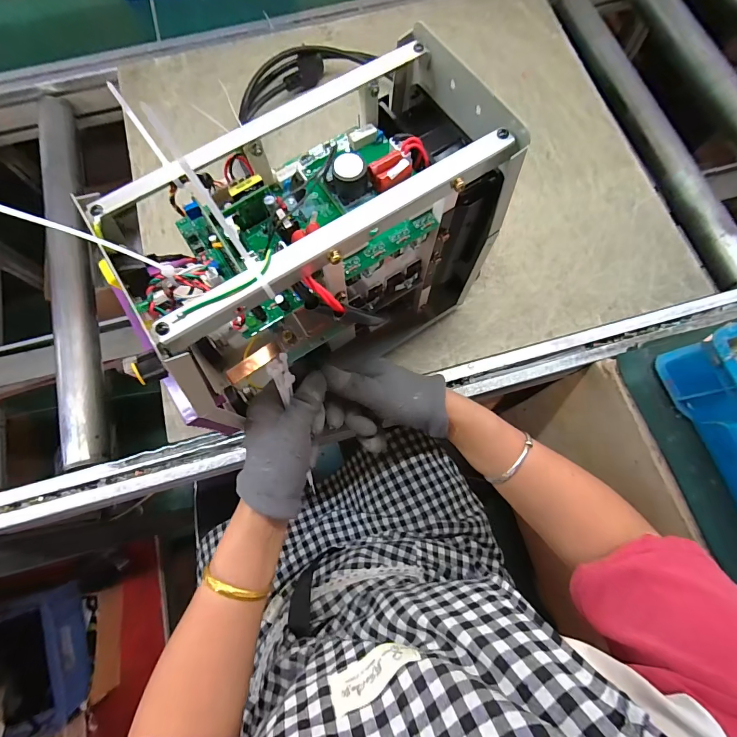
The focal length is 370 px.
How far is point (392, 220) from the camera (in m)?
0.268
